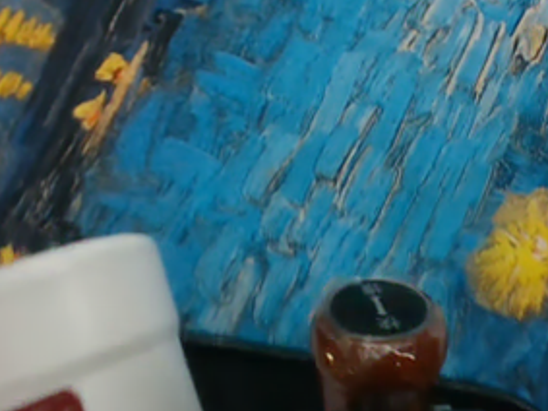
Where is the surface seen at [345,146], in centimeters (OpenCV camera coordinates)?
(3.6, -3.0, 44.3)

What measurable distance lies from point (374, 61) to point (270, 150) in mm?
70

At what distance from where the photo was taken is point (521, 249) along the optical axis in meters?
0.428

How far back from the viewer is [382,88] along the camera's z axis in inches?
17.47

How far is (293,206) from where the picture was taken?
0.444 meters

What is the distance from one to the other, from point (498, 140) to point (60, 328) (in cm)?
22.9

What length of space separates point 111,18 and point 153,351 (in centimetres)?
19.4

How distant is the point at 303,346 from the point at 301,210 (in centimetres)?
6.7

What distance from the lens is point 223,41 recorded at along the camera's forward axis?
1.494 ft

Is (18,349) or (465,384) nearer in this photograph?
(18,349)

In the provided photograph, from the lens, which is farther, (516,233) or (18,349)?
(516,233)

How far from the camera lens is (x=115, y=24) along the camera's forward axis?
463mm

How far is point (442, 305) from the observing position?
0.430 metres

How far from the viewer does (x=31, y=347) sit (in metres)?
0.328

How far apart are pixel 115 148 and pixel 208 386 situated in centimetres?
12.7

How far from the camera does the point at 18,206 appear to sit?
1.507 ft

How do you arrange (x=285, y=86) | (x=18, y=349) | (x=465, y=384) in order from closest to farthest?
(x=18, y=349)
(x=465, y=384)
(x=285, y=86)

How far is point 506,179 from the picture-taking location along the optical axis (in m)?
0.433

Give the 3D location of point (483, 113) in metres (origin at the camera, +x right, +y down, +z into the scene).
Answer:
(0.106, -0.047, 0.437)

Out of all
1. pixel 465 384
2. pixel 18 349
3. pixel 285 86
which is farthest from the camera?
pixel 285 86

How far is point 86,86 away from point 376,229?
0.164 meters

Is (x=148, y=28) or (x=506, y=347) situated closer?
(x=506, y=347)

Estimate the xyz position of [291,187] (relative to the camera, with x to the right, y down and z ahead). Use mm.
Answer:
(9, -9, 445)
